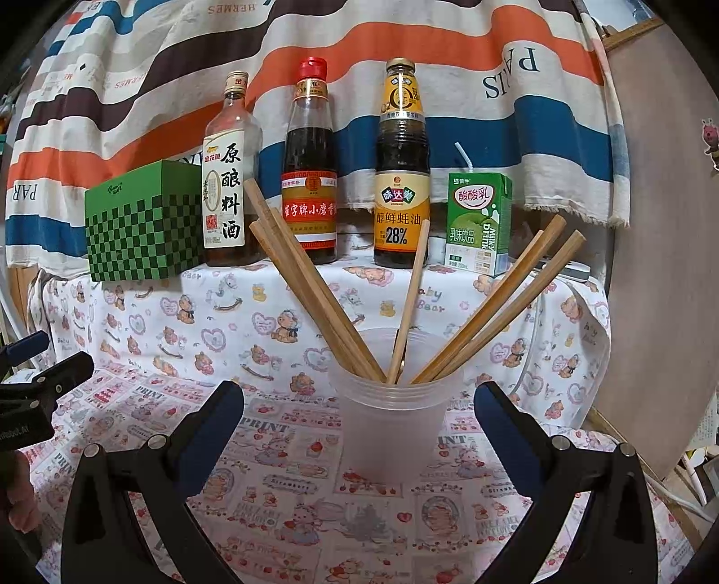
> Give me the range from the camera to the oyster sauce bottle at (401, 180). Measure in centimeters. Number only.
25.0
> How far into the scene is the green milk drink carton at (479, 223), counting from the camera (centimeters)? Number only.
26.0
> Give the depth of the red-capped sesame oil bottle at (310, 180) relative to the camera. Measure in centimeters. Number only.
26.4
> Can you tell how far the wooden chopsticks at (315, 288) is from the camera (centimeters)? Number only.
17.7
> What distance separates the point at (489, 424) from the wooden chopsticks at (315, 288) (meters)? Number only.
0.130
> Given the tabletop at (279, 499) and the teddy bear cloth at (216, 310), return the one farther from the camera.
teddy bear cloth
